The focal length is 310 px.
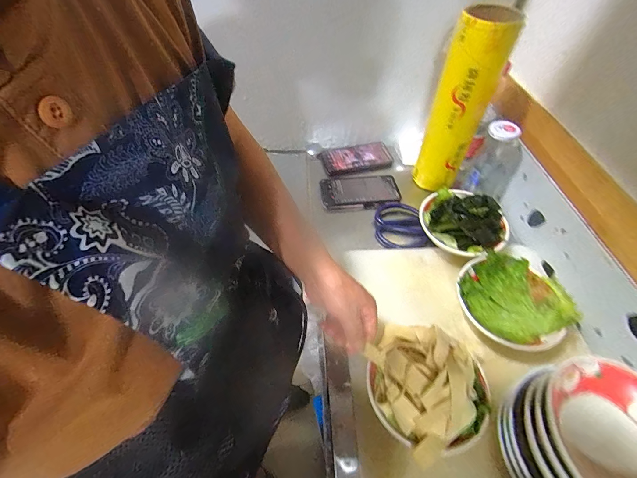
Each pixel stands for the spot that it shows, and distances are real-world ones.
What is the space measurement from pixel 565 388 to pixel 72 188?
0.441m

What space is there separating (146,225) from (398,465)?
0.388 metres

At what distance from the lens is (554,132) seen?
50.2 centimetres

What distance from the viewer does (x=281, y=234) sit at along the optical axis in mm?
391

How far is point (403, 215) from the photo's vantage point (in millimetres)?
623

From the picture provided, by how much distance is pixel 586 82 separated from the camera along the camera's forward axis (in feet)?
1.651

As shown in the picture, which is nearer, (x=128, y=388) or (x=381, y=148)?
(x=128, y=388)

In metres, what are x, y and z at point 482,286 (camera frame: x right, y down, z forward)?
(0.251, 0.073, 0.479)

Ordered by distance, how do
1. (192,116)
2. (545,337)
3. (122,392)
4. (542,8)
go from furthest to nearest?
(542,8), (545,337), (192,116), (122,392)

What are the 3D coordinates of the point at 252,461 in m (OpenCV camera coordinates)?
(-0.089, 0.303, 0.426)

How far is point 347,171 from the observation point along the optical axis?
0.705 metres

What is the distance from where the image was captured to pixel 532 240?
55.9 cm

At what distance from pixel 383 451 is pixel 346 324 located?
0.549 feet

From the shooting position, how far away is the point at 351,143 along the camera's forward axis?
2.481 ft

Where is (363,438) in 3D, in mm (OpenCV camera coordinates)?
(56, 249, 391)

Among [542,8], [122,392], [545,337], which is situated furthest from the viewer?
[542,8]

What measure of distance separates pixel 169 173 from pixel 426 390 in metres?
0.314

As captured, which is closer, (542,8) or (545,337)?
(545,337)

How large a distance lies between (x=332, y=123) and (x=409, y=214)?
280 mm

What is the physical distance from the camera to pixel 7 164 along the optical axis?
127mm

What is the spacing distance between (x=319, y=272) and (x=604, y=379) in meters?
0.311

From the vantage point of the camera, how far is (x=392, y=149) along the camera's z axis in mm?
741

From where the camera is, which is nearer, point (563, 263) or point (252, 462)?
point (252, 462)
